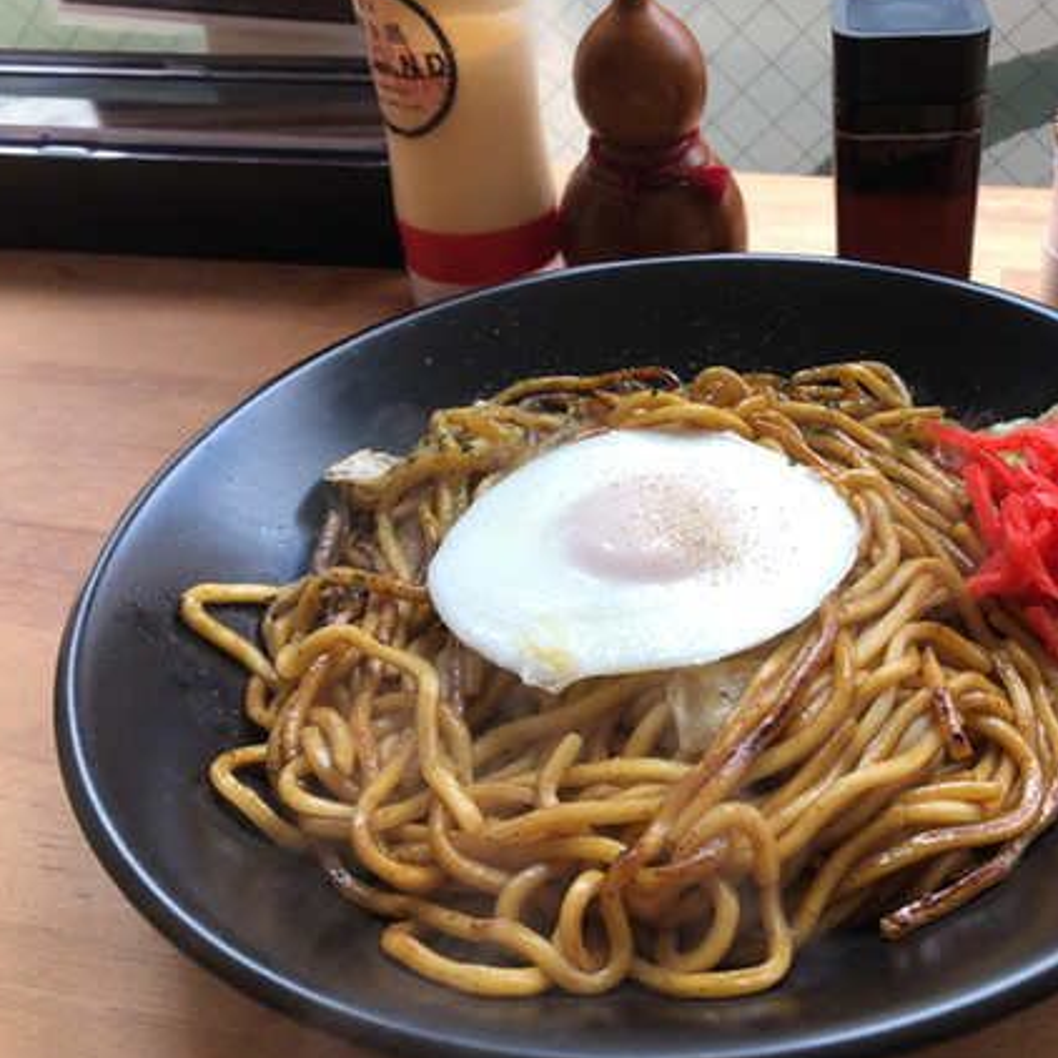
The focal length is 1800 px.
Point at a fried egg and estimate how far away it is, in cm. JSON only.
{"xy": [640, 555], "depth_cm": 45.1}
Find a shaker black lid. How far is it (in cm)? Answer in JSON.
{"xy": [908, 46], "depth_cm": 53.9}
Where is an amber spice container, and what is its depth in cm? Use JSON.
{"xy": [645, 131], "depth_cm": 57.0}
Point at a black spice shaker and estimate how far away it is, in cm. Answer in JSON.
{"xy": [908, 126], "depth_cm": 55.8}
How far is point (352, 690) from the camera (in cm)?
45.4
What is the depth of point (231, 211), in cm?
67.3
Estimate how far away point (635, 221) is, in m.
0.580
